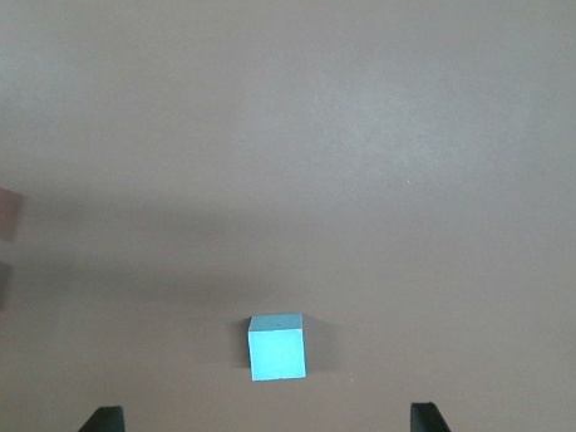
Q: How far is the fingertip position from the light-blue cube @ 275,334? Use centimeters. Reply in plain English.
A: The gap between the jaw tips and the light-blue cube @ 275,334 is about 38.2 cm.
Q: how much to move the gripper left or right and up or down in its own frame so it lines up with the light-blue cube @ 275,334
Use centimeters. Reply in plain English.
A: In the gripper frame, pointing the fingers straight at the light-blue cube @ 275,334 calls for a shift of 1.5 cm to the left and 9.7 cm down.
